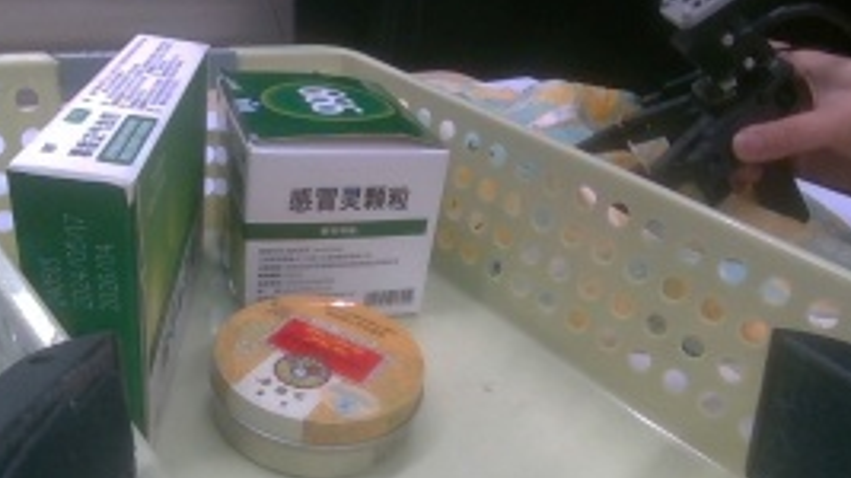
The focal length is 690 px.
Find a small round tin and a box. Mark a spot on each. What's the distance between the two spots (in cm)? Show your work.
Small round tin: pixel (320, 361), depth ≈ 22.5 cm
Box: pixel (106, 170), depth ≈ 16.0 cm
Difference in the image plane ≈ 6.6 cm
Depth difference = 22.5 − 16.0 = 6.5 cm
Total distance = √(difference in the image plane² + depth difference²) = √(6.6² + 6.5²) = 9.3 cm
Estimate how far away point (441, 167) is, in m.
0.26
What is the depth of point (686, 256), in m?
0.24
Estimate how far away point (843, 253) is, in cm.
42.1
